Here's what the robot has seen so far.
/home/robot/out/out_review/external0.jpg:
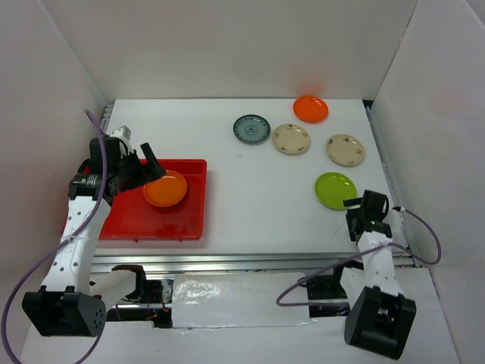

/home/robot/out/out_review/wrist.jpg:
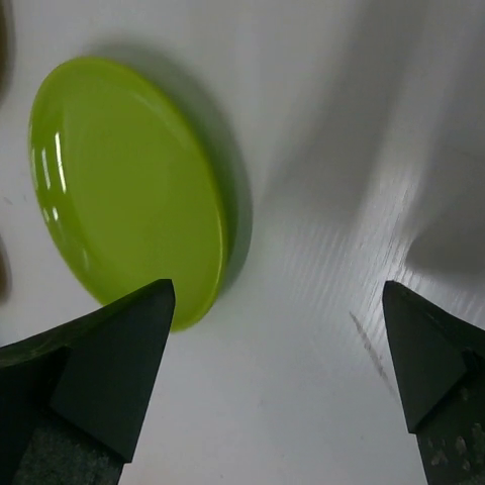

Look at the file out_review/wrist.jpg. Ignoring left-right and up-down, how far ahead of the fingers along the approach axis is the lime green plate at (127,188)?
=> 7.8cm.
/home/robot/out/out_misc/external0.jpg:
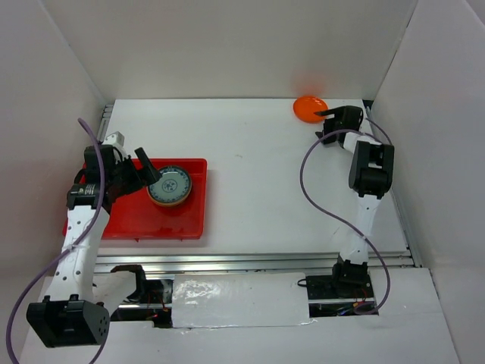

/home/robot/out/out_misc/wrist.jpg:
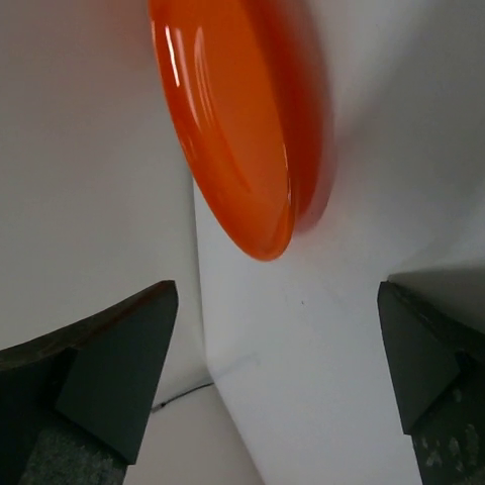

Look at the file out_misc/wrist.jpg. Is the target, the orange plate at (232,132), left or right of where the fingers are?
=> Left.
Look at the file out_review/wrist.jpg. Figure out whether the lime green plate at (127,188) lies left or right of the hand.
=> Left.
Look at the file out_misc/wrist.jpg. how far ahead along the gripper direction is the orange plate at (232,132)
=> 9.6cm.
